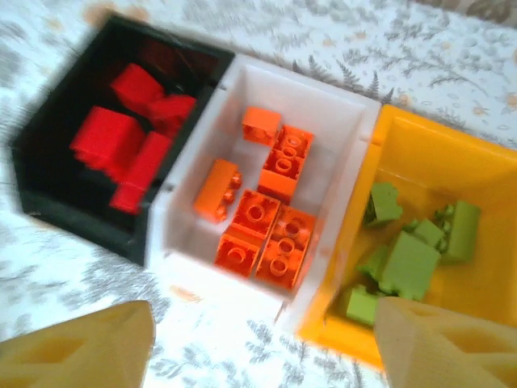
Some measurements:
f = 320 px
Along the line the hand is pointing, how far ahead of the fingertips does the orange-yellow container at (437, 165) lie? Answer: 0.173 m
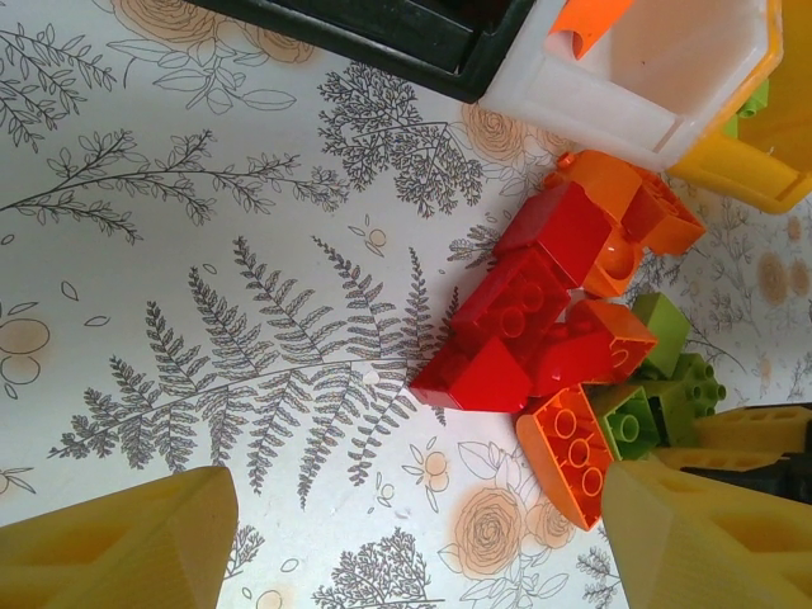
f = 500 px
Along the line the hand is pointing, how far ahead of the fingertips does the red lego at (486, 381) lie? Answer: 0.090 m
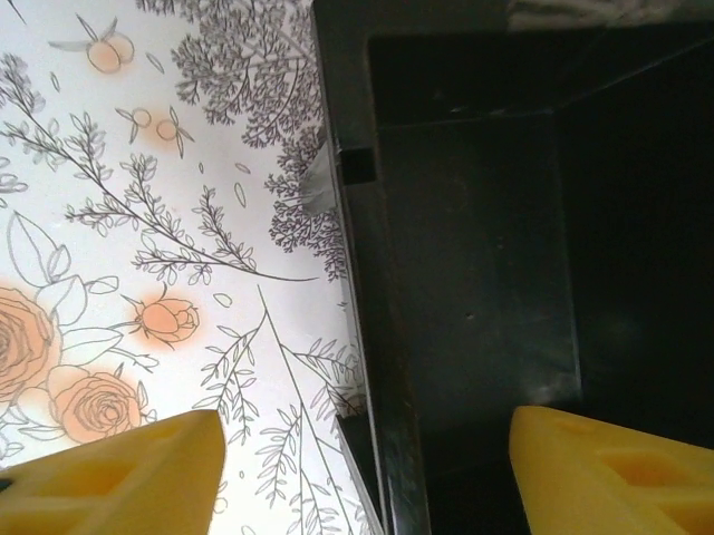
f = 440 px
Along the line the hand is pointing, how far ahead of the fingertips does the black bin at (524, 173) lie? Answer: 0.111 m
